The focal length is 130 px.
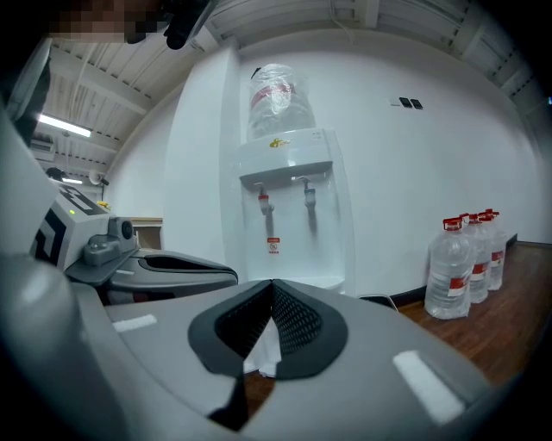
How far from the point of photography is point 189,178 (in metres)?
0.648

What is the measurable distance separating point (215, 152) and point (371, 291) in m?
1.128

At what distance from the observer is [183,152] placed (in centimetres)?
68.6

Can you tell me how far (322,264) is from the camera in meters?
0.311

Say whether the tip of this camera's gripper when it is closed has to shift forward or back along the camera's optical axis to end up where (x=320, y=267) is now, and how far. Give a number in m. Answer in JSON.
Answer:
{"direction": "forward", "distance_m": 0.205}

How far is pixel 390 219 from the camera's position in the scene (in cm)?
55.1

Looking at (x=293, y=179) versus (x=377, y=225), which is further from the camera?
(x=377, y=225)

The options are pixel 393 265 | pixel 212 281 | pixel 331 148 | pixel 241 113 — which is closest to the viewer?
pixel 212 281

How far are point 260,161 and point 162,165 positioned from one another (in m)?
1.349

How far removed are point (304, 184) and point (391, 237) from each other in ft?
2.037

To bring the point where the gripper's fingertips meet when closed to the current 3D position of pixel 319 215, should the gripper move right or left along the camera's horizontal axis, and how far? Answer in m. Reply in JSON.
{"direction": "right", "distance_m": 0.118}

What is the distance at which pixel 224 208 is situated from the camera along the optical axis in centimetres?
60.5

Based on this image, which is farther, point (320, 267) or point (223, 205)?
point (223, 205)

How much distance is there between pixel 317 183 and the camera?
32.2cm

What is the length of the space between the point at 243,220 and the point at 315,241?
0.194m

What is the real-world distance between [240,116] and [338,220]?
39.26 inches

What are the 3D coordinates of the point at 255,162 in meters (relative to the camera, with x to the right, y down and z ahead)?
(-0.053, -0.145, 0.326)

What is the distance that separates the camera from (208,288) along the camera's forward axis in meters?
0.085

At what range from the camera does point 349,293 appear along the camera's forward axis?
0.267 metres

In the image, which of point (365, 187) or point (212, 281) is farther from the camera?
point (365, 187)

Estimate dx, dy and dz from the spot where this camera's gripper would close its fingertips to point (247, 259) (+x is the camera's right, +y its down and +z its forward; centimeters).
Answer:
(-6.9, 6.1, 22.5)

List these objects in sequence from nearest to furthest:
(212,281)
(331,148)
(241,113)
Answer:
1. (212,281)
2. (331,148)
3. (241,113)

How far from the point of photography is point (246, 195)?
0.351 m

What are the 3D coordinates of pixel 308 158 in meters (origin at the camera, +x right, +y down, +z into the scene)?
(0.079, -0.143, 0.294)

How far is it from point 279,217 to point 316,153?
18.7 cm

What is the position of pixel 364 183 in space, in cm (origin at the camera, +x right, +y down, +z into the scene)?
(46.7, -17.9, 59.7)

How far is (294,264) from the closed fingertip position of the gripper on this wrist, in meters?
0.240
